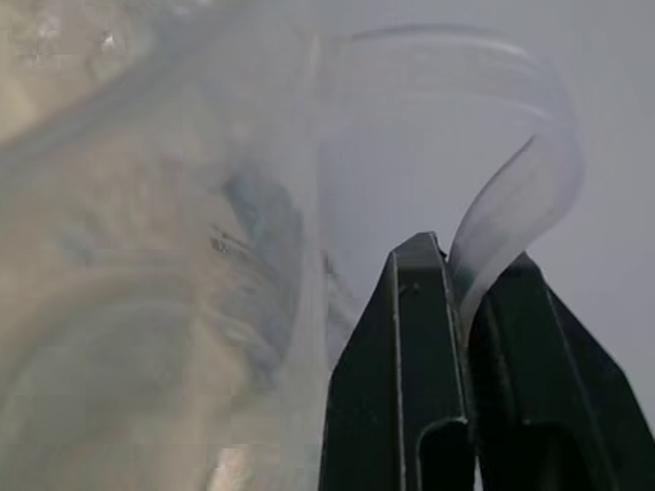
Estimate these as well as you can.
Compute the depth of the spot at pixel x=465, y=345 in camera coordinates.
A: 7.0 centimeters
B: 4.1 centimeters
A: 7.0 centimeters
Please report the distance between the lens and the spot at pixel x=398, y=351.
A: 3.3 centimeters
B: 6.7 centimeters
B: 6.7 centimeters
Less than 5 centimeters between the lens and the spot at pixel x=373, y=319?
A: Yes
B: No
B: No
Tell me the distance from the camera to the spot at pixel x=488, y=230.
A: 8.1 centimeters
B: 13.6 centimeters
A: 8.1 centimeters
How far is the spot at pixel x=520, y=374 from where the picture was taken?
A: 6.4 centimeters
B: 1.4 centimeters
C: 13.4 centimeters
D: 3.0 centimeters
A: 6.4 centimeters
Where along the depth axis is the spot at pixel x=347, y=400, counting from the camera?
A: 10.1 centimeters
B: 4.2 centimeters
C: 6.5 centimeters
C: 6.5 centimeters
